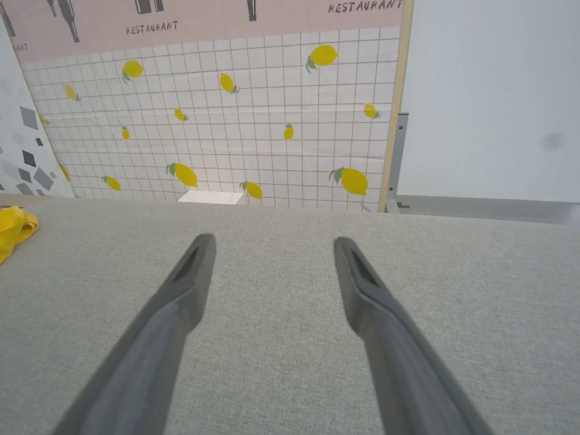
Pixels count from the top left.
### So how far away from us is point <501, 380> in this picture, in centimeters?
21.8 cm

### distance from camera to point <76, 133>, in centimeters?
101.7 cm

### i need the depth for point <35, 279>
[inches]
12.4 in

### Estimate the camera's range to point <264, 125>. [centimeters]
89.1 cm

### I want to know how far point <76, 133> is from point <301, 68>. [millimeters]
853 mm

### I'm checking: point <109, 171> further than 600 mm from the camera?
Yep

